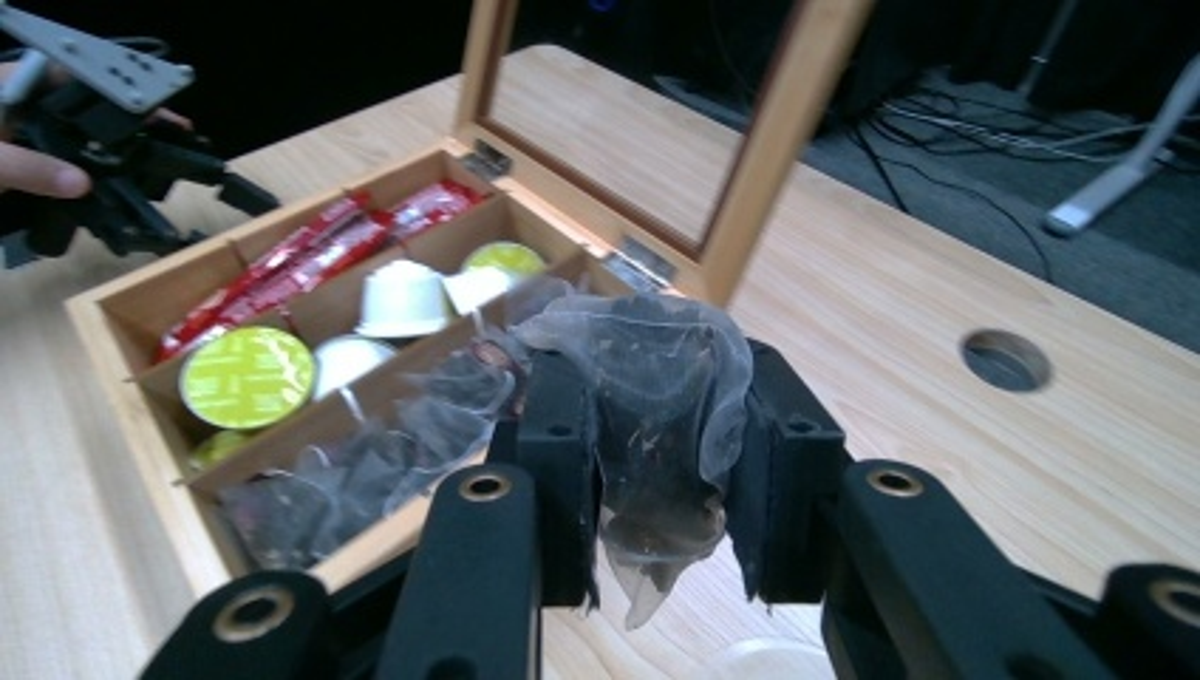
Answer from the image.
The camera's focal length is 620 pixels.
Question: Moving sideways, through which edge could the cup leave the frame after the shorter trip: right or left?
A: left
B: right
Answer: A

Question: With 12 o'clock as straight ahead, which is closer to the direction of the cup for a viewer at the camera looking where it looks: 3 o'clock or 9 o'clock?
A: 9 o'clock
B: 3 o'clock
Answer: A

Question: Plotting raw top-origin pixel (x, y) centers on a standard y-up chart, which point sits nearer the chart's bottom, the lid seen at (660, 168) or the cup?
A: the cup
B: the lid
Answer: B

